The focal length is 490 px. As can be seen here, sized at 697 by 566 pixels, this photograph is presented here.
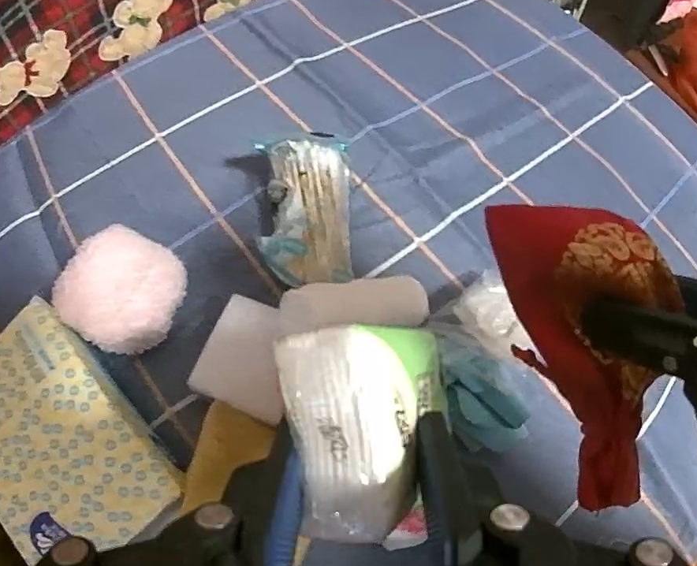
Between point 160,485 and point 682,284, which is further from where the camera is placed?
point 160,485

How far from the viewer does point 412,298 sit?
254 millimetres

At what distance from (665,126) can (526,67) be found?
153 mm

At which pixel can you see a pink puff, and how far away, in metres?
[121,289], 0.239 metres

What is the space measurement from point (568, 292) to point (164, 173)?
276mm

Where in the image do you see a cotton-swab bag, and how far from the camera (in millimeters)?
(311, 206), 276 millimeters

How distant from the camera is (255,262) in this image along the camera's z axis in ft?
0.951

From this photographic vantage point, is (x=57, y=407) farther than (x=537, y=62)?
No

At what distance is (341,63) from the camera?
0.374 meters

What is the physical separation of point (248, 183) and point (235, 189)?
0.010 meters

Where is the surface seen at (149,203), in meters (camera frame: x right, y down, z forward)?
(-0.135, -0.055, 0.305)

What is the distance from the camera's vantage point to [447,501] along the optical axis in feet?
0.264

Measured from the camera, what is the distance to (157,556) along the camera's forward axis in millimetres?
64

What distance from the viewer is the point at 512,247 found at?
15.3cm

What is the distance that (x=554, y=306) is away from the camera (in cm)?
15.2

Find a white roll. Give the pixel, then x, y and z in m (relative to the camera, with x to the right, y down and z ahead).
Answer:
(353, 298), at (0.002, 0.007, 0.230)

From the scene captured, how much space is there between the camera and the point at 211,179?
315 mm

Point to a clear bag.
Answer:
(483, 309)

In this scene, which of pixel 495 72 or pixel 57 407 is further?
pixel 495 72

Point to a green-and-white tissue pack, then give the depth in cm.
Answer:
[353,396], 9.9 cm

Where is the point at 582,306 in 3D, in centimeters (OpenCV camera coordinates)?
(7.9, 0.7, 14.8)

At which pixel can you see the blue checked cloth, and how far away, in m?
(456, 80), 0.373 m

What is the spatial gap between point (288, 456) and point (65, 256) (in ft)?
0.869
